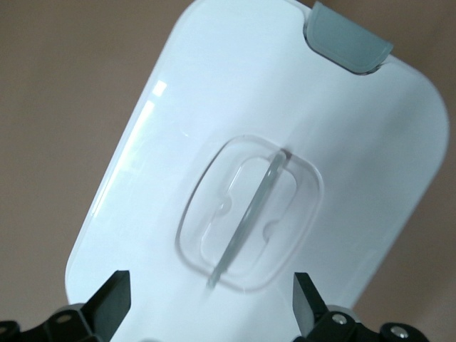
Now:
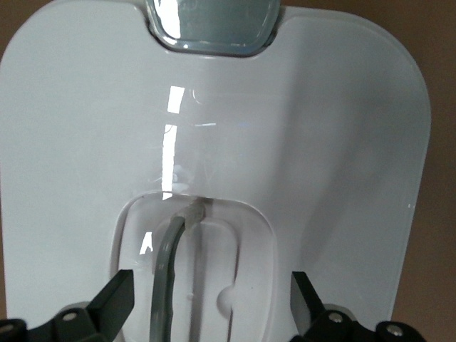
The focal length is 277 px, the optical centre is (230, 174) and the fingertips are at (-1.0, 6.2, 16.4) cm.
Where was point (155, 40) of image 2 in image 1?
[304, 39]
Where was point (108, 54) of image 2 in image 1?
[270, 34]
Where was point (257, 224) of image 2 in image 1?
[312, 183]
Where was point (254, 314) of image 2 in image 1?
[283, 246]
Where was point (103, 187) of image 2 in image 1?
[223, 117]
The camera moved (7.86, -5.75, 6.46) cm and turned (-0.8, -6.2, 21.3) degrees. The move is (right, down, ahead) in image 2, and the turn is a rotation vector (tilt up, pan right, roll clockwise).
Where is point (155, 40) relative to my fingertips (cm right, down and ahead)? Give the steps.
Match in image 1: (304, 39)
Lens distortion: small
Corrected for the turn = (304, 39) rotated by (0.8, 6.2, -21.3) degrees = (280, 7)
Disparity in x = 280 - 155 = 125 px
Pixels from centre = 280 - 230 = 50 px
Depth = (focal length · move right - pixels from centre · move ahead) / disparity = (277 · 7.86 - 50 · 6.46) / 125 = (2177.22 - 323) / 125 = 1854.22 / 125 = 14.8 cm
Right of the camera = (x - centre x) · depth / focal length = (155 - 230) · 14.8 / 277 = -4.0 cm
Down from the camera = (y - centre y) · depth / focal length = (40 - 174) · 14.8 / 277 = -7.2 cm
From the fingertips = (right, down, depth) - fingertips = (-4.0, -7.2, 14.8) - (-1.0, 6.2, 16.4) = (-3.0, -13.4, -1.6) cm
If I closed now, would that point be between the fingertips? no
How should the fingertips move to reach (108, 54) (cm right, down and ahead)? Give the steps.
Match in image 1: (270, 34)
Lens distortion: small
Corrected for the turn = (270, 34) rotated by (0.8, 6.2, -21.3) degrees = (245, 17)
Disparity in x = 245 - 108 = 137 px
Pixels from centre = 245 - 230 = 15 px
Depth = (focal length · move right - pixels from centre · move ahead) / disparity = (277 · 7.86 - 15 · 6.46) / 137 = (2177.22 - 96.9) / 137 = 2080.32 / 137 = 15.2 cm
Right of the camera = (x - centre x) · depth / focal length = (108 - 230) · 15.2 / 277 = -6.7 cm
Down from the camera = (y - centre y) · depth / focal length = (54 - 174) · 15.2 / 277 = -6.6 cm
From the fingertips = (right, down, depth) - fingertips = (-6.7, -6.6, 15.2) - (-1.0, 6.2, 16.4) = (-5.7, -12.8, -1.2) cm
If I closed now, would that point be between the fingertips? no
